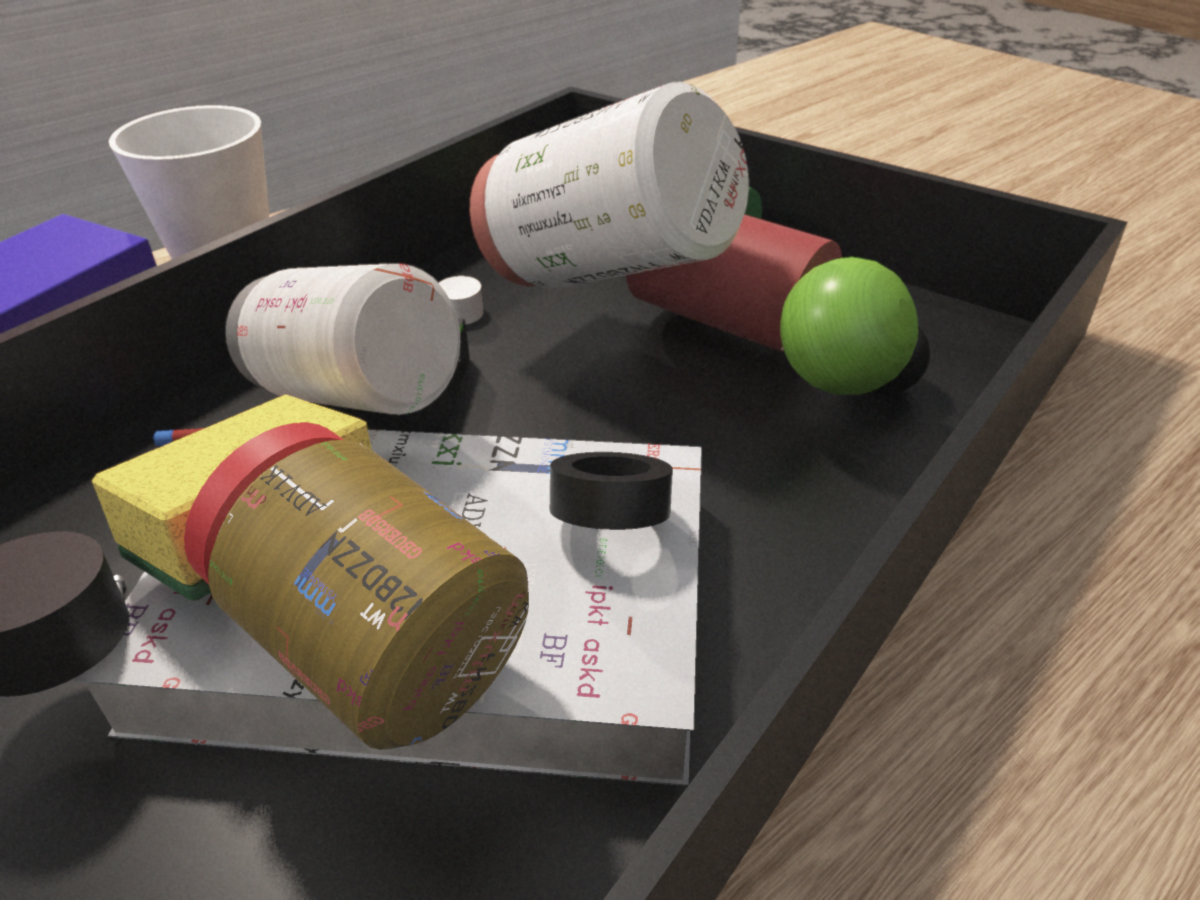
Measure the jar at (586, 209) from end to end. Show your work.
True size ≈ 15.1 cm
Edges: (480, 249), (743, 151)
Apparent size = √((743 - 480)² + (249 - 151)²) = 281 px
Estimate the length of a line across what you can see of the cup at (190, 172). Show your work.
True size ≈ 8.4 cm
Edges: (138, 196), (261, 142)
Apparent size = √((261 - 138)² + (196 - 142)²) = 134 px
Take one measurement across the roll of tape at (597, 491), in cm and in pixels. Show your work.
True size ≈ 4.7 cm
Edges: (550, 491), (671, 491)
Apparent size = 671 - 550 = 121 px
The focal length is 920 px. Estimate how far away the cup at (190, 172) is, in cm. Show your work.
Distance from the camera = focal length · true size / apparent size = 920 · 8.4 / 134 = 57.7 cm
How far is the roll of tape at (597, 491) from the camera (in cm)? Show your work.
Distance from the camera = focal length · true size / apparent size = 920 · 4.7 / 121 = 35.7 cm
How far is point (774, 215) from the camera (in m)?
0.641
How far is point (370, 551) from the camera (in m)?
0.271
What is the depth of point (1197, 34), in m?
3.073
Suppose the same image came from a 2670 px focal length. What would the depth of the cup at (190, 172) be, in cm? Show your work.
Distance from the camera = focal length · true size / apparent size = 2670 · 8.4 / 134 = 167.4 cm
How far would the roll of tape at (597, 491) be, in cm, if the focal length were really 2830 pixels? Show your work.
Distance from the camera = focal length · true size / apparent size = 2830 · 4.7 / 121 = 109.9 cm
